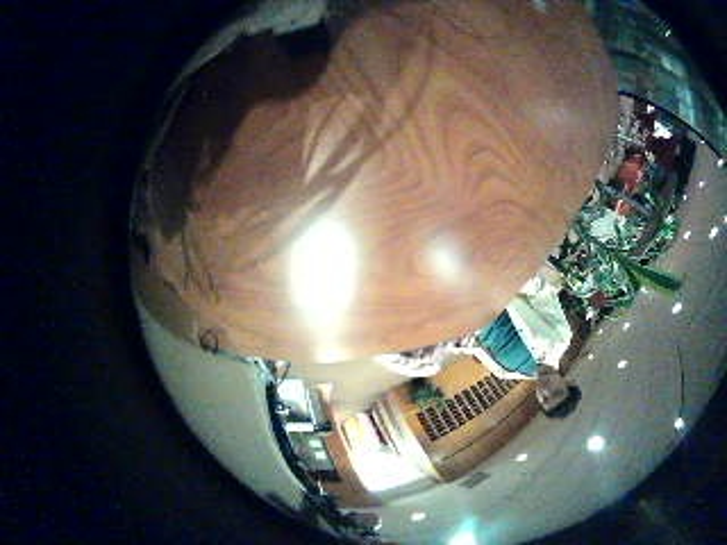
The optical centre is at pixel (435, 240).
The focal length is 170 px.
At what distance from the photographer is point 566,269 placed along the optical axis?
0.75 m

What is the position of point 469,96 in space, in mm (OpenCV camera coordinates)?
(19, -84, 80)

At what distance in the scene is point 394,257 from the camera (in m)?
0.12

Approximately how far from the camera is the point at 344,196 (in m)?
0.08

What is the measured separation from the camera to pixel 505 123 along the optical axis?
101mm

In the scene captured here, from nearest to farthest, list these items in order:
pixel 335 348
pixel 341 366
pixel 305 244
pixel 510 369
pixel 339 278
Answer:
pixel 305 244, pixel 339 278, pixel 335 348, pixel 510 369, pixel 341 366

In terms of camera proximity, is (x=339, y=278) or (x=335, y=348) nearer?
(x=339, y=278)

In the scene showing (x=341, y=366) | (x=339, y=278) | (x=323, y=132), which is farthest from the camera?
(x=341, y=366)

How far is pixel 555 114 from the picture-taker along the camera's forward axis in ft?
0.38

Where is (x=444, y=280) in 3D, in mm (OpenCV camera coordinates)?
(8, 42, 172)

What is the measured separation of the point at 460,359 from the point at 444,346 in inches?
180.65

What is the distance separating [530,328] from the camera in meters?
0.65

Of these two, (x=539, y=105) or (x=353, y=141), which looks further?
(x=539, y=105)

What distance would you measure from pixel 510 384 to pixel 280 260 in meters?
6.08

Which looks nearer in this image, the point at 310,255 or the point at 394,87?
the point at 394,87

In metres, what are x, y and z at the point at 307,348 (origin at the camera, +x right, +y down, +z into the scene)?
(-0.140, 0.119, 0.136)

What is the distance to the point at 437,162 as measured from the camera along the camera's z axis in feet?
0.32

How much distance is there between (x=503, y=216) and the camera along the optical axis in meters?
0.16

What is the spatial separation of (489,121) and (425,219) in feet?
0.26

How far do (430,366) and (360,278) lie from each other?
0.64m

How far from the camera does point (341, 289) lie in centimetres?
11.7

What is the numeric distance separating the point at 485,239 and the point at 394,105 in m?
0.14

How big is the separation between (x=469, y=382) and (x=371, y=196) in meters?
5.26
